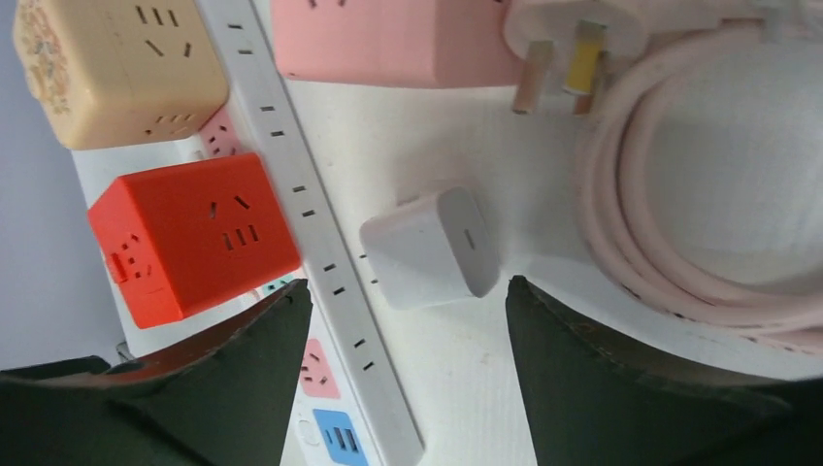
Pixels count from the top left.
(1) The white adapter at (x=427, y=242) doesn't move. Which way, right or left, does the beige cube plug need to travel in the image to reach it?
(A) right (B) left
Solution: A
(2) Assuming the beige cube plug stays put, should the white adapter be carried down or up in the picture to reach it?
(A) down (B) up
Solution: B
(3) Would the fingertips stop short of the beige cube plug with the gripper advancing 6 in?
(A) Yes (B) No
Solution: B
